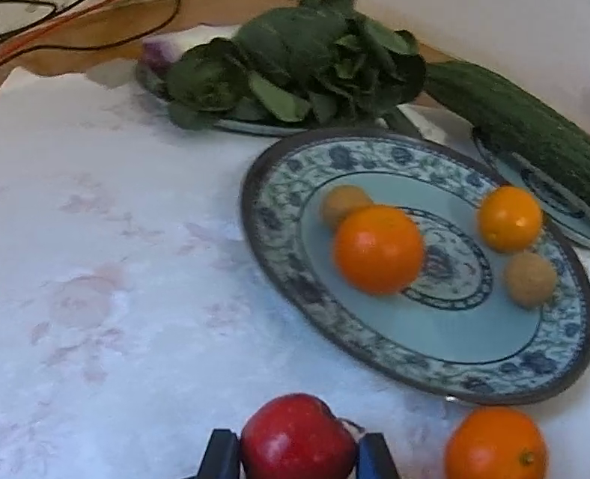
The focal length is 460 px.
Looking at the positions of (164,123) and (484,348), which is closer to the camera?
(484,348)

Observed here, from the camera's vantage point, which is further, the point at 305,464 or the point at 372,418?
the point at 372,418

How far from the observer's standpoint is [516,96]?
0.291 m

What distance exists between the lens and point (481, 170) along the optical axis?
0.844ft

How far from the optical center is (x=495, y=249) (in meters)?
0.215

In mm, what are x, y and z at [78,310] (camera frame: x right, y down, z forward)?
(-78, 23, 152)

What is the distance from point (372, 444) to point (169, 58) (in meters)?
0.241

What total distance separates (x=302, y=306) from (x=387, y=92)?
18.3 cm

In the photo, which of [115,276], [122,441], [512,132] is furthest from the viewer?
[512,132]

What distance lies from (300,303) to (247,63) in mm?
153

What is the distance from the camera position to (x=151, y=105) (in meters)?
0.277

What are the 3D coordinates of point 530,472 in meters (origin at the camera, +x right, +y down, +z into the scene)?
(0.070, 0.065, 0.108)

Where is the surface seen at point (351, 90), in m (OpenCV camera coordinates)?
(0.034, -0.092, 0.267)

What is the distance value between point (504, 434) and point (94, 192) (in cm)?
19.6

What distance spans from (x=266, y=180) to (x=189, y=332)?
82mm

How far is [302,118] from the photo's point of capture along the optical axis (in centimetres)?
23.7

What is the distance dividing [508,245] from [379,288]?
0.085 meters

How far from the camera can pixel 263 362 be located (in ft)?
0.496

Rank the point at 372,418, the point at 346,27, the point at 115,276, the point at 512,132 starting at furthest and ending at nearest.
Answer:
the point at 512,132 > the point at 346,27 > the point at 115,276 > the point at 372,418

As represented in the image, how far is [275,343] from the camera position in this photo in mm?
158

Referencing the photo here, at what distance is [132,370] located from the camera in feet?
0.455

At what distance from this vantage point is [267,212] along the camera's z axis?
0.196m

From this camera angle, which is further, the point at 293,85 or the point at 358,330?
the point at 293,85
